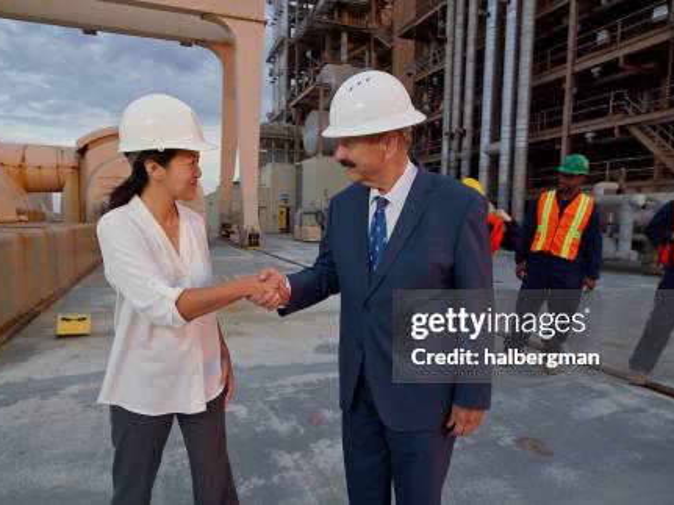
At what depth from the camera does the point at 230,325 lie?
5233mm

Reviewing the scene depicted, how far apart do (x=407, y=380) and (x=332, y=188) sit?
23320 millimetres

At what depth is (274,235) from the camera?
25.8m

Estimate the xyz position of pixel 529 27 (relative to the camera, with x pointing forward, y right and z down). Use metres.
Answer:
(15.63, 6.42, -7.58)

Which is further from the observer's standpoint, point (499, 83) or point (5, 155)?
point (499, 83)

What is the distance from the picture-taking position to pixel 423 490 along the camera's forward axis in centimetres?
150

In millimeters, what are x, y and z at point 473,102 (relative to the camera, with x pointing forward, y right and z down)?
(19525, 5713, -6371)

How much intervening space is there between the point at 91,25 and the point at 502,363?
1479 cm

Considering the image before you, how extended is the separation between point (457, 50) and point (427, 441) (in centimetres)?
2097

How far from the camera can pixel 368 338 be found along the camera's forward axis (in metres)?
1.54

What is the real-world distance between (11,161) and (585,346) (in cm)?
1402

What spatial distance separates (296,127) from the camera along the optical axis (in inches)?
1182

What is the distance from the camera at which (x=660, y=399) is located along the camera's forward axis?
134 inches

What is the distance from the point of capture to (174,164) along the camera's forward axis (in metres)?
1.57

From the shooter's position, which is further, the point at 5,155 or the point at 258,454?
the point at 5,155

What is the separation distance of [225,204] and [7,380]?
54.5 feet

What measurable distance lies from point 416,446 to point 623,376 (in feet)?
10.3

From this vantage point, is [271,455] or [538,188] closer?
[271,455]

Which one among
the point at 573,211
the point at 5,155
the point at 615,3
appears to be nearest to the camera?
the point at 573,211

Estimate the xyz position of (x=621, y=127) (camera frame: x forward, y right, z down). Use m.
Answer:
(15.38, 9.24, -4.09)

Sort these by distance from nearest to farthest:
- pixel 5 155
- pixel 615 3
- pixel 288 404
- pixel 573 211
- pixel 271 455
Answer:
pixel 271 455, pixel 288 404, pixel 573 211, pixel 5 155, pixel 615 3

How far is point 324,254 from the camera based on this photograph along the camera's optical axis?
1903 mm

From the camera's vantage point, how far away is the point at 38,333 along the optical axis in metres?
4.58
